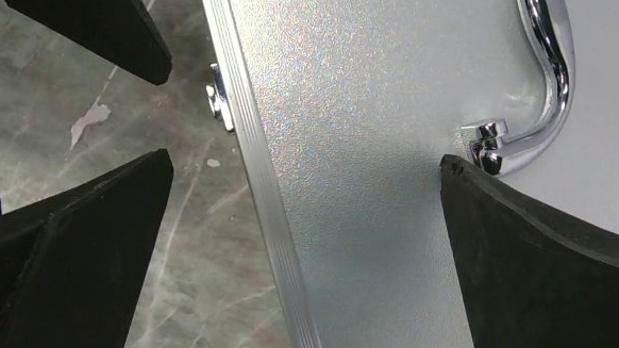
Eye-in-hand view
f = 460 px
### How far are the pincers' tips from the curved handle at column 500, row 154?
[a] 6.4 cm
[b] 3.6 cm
a

